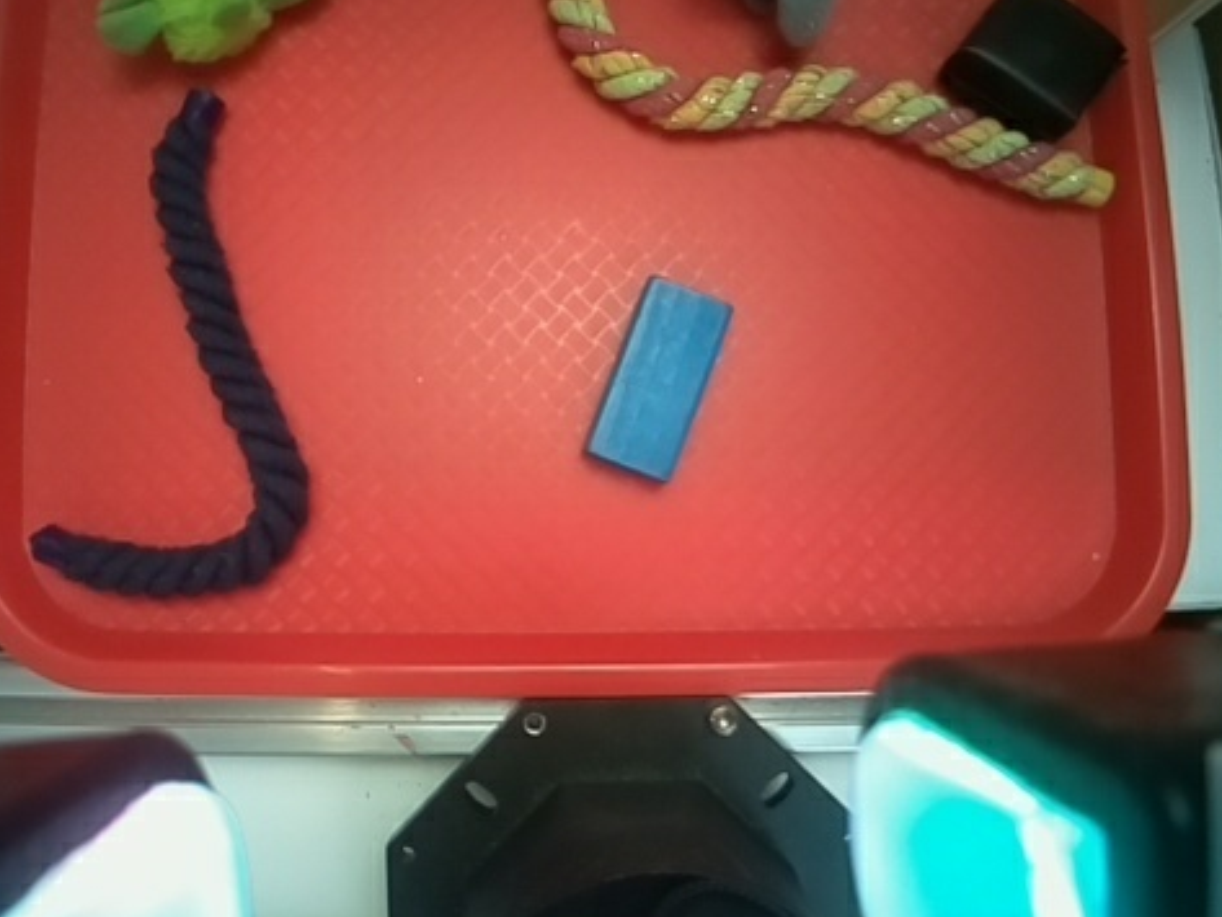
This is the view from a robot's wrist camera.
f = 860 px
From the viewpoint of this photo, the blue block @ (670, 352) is twenty-seven centimetres away.
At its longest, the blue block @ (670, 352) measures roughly six centimetres.
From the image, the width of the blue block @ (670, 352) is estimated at three centimetres.
